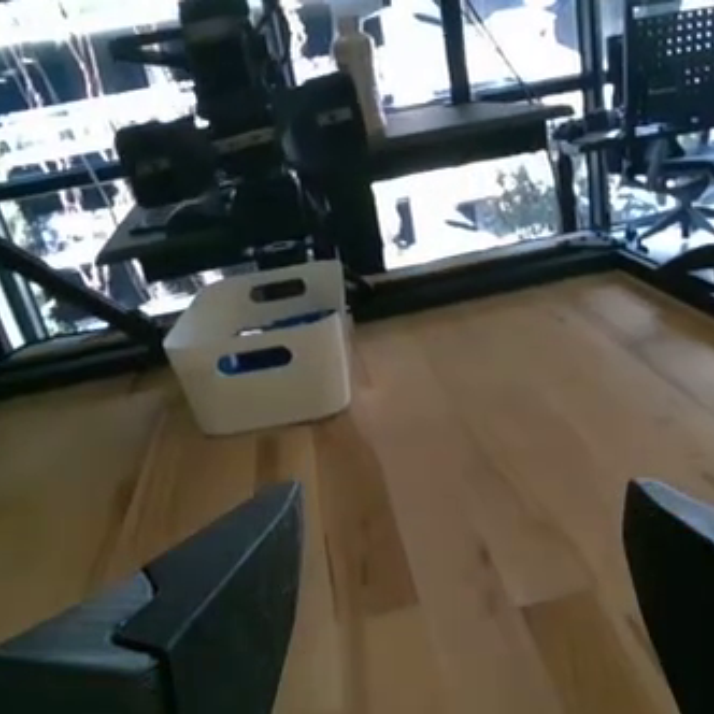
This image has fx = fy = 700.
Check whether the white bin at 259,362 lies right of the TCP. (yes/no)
No
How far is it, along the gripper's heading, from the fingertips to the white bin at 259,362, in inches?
16.4 in
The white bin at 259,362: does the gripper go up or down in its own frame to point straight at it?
Down
